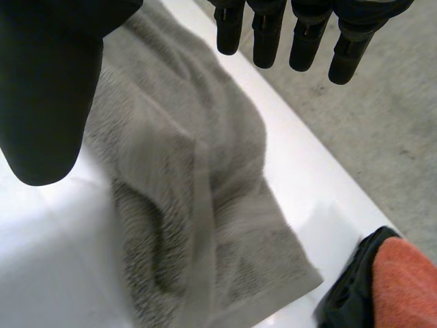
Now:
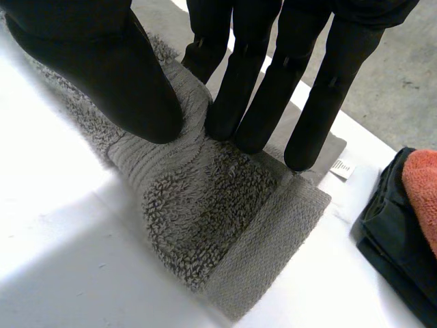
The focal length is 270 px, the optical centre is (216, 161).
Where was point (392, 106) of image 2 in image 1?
[386, 169]
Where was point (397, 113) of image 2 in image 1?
[389, 177]
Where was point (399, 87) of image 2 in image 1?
[395, 154]
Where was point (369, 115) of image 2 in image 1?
[363, 173]
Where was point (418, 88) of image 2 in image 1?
[413, 158]
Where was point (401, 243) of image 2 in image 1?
out of view
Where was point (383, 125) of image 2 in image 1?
[375, 185]
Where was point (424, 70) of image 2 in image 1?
[421, 143]
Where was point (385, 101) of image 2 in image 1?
[381, 163]
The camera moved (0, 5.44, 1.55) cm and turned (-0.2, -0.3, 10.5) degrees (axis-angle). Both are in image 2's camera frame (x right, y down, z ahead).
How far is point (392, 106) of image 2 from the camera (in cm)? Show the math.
Same point in image 1: (386, 169)
Lens distortion: small
With the camera's turn undone = (386, 169) rotated by (0.2, 0.3, -10.5) degrees = (387, 137)
Disparity in y = 137 - 106 = 31 px
Pixels from centre = 137 - 161 = -24 px
Depth = (focal length · move down - pixels from centre · move ahead) / disparity = (270 · 5.44 - (-24) · 1.55) / 31 = (1468.8 - (-37.2)) / 31 = 1506 / 31 = 48.6 cm
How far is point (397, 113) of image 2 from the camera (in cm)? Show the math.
Same point in image 1: (389, 177)
Lens distortion: small
With the camera's turn undone = (389, 177) rotated by (0.2, 0.3, -10.5) degrees = (391, 144)
Disparity in y = 144 - 113 = 31 px
Pixels from centre = 144 - 161 = -17 px
Depth = (focal length · move down - pixels from centre · move ahead) / disparity = (270 · 5.44 - (-17) · 1.55) / 31 = (1468.8 - (-26.35)) / 31 = 1495.15 / 31 = 48.2 cm
